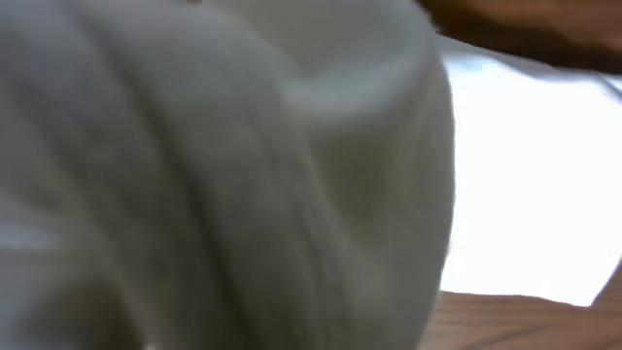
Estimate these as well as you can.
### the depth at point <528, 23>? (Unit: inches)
7.2

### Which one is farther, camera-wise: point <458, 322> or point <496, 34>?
point <458, 322>

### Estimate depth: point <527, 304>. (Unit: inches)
9.5

